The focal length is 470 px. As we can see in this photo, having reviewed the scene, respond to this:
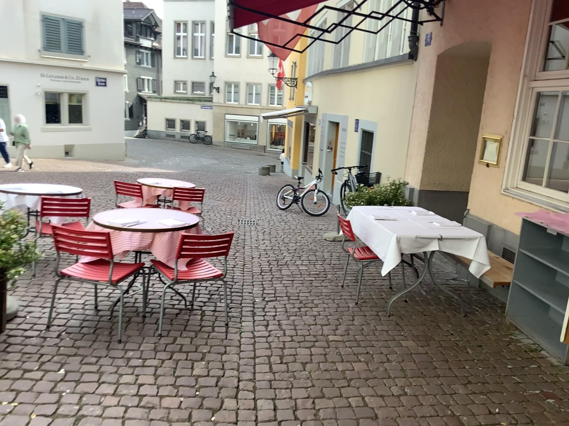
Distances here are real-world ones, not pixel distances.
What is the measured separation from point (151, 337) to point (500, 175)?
3.44m

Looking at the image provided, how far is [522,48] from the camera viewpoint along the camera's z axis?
4.27 metres

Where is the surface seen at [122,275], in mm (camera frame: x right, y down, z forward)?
(-1078, 424, 3223)

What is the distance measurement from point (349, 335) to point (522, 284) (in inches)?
54.1

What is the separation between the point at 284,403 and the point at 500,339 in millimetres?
1929

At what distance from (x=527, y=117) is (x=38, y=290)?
4.65 metres

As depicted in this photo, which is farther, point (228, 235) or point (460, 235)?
point (460, 235)

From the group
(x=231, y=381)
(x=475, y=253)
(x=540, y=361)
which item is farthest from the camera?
(x=475, y=253)

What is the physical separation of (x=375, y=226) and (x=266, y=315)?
121 centimetres

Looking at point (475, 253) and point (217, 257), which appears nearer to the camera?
point (217, 257)

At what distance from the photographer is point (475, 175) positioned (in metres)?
4.76

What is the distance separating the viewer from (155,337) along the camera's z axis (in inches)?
134

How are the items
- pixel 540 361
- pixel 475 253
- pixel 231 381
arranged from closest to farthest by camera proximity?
pixel 231 381, pixel 540 361, pixel 475 253

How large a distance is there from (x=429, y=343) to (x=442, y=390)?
27.7 inches

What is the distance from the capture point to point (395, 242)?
12.4 feet

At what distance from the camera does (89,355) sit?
3.05 meters

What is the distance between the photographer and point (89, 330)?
3.41 m

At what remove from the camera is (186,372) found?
2.89 metres

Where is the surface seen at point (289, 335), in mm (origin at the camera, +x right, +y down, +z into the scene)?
(69, 921, 3555)

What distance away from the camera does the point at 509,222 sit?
4.31 m

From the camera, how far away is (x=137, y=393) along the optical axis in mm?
2619

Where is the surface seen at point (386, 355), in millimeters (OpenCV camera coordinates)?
(745, 990, 3285)

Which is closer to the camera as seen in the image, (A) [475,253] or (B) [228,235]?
(B) [228,235]
